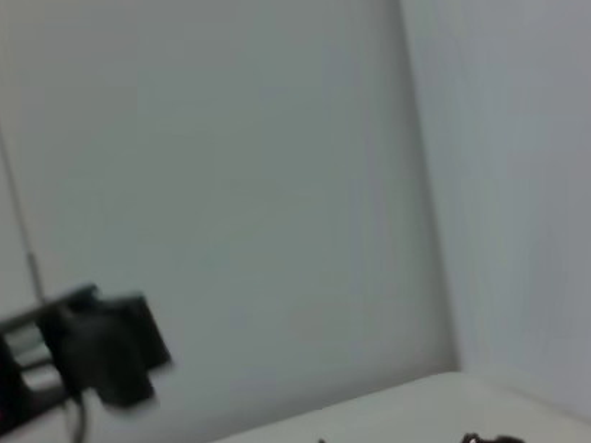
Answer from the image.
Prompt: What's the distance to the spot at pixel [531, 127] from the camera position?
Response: about 0.645m

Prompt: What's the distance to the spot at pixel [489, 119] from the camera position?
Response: about 0.690m

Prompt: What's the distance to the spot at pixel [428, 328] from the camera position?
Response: about 0.800m

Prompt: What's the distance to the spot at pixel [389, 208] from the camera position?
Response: about 0.771m

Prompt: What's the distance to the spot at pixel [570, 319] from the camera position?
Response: about 0.655m

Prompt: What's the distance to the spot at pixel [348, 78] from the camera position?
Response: about 0.744m

